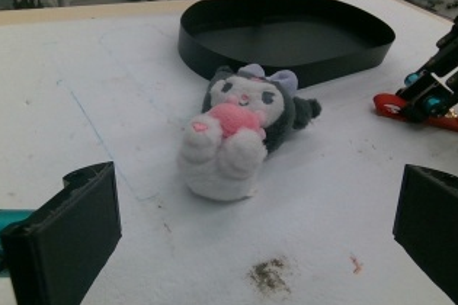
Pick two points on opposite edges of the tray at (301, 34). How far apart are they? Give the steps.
Actual size: about 24.4 cm
Edge pixels: (181, 28), (387, 50)
Size in pixels = sqrt((387 - 181)^2 + (50 - 28)^2) = 207 px
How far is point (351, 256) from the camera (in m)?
0.193
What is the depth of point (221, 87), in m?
0.215
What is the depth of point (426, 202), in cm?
7.9
